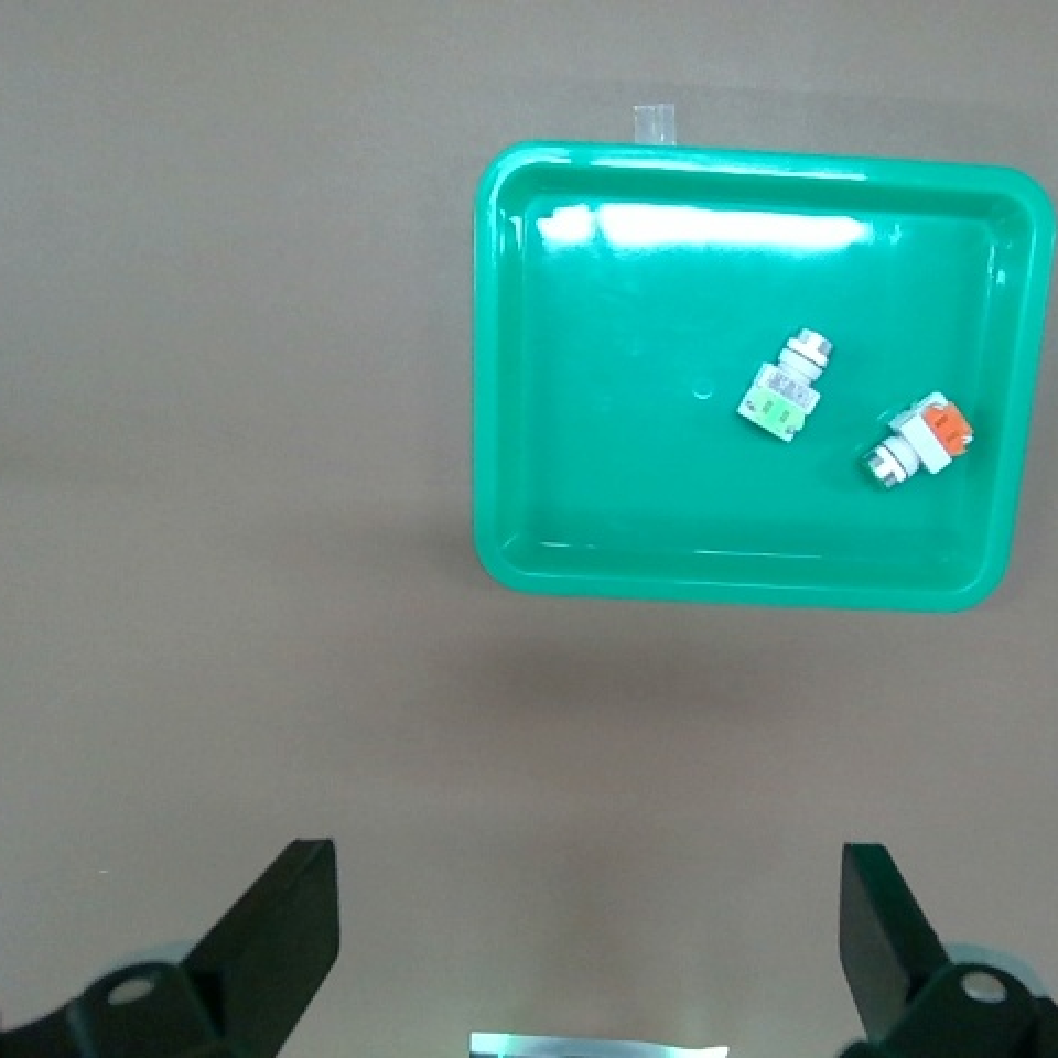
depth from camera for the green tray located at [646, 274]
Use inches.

It's about 20.1 in away.

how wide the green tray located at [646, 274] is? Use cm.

Just about 32.6 cm.

